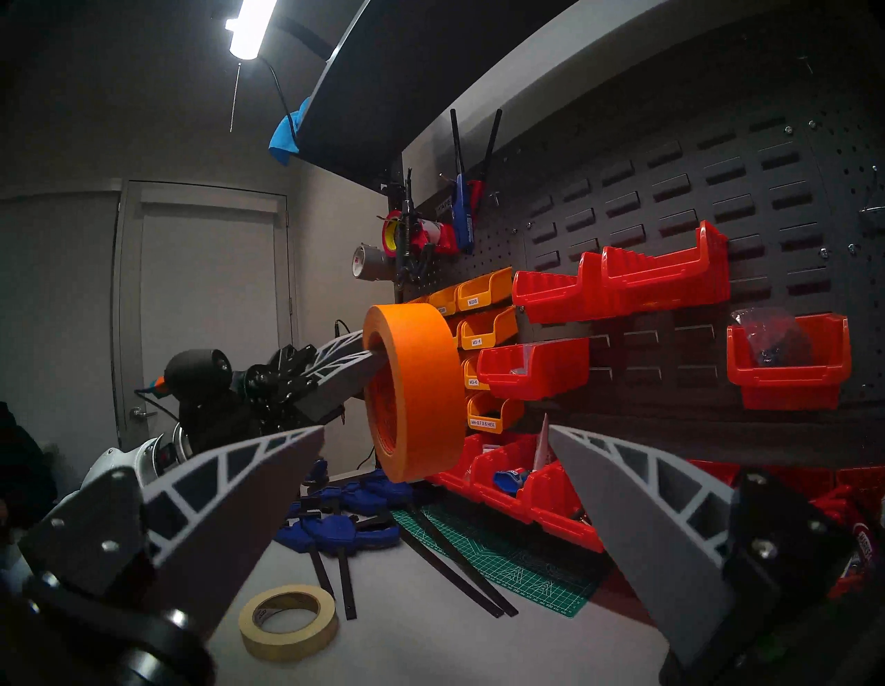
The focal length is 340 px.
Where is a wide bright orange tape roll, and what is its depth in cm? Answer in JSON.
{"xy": [416, 410], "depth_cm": 18.1}
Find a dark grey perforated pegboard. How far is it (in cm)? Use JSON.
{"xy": [668, 146], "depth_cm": 40.4}
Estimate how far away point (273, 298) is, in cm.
226.4
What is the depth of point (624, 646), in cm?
27.3
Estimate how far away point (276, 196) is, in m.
2.281
